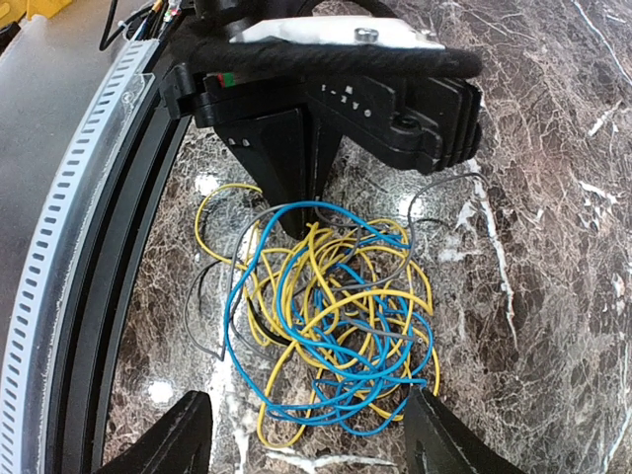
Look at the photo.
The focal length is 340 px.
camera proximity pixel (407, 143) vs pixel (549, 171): pixel (407, 143)
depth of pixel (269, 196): 0.171 metres
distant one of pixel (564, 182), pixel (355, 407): pixel (564, 182)
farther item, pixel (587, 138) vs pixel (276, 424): pixel (587, 138)
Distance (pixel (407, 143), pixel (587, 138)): 0.240 metres
